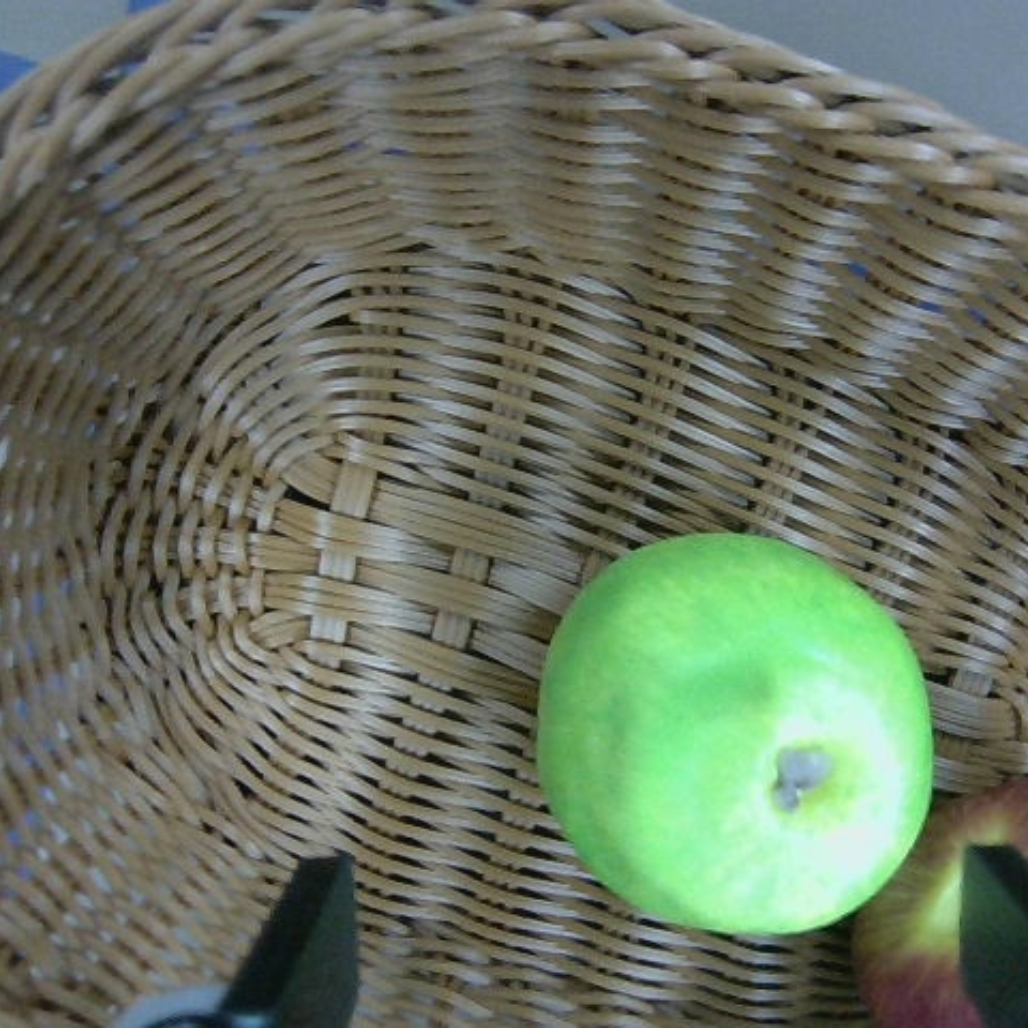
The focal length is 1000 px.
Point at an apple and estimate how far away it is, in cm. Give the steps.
Position in the image: (733, 718)
Endpoints: (538, 733), (930, 733)
Apparent size = 930 - 538 = 392 px
Physical size ≈ 7.7 cm
Depth = focal length × physical size / apparent size = 1000 × 7.7 / 392 = 19.6 cm
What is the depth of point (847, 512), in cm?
25.2
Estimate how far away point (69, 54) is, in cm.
17.0
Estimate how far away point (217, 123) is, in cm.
18.6
